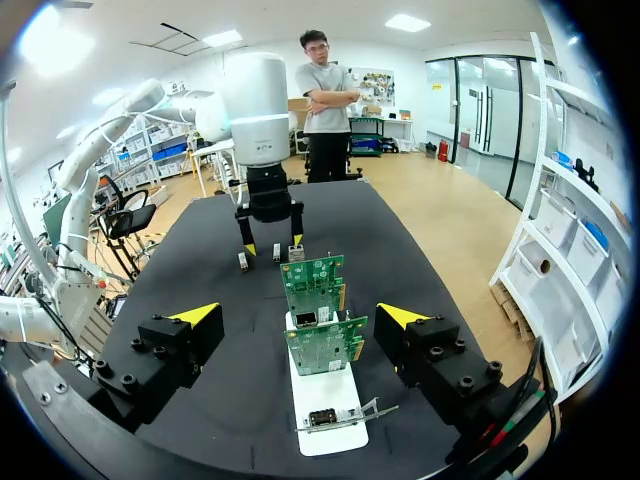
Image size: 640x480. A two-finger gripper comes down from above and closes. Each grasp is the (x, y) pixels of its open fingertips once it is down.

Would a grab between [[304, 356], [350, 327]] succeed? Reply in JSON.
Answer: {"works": false, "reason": "finger_hits_object"}

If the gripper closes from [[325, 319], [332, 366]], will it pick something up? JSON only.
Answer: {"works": true}

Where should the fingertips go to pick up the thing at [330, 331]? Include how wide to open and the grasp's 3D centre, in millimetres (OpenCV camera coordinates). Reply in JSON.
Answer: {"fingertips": [[275, 347], [374, 332]], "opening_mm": 87, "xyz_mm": [16, 93, 162]}

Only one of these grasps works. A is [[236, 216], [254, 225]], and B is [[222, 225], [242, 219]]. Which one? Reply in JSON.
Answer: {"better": "A", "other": "finger_hits_object"}

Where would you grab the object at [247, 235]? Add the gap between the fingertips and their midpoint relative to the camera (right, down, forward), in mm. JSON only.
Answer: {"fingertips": [[232, 225], [253, 219]], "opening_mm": 43, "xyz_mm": [-126, -22, 404]}

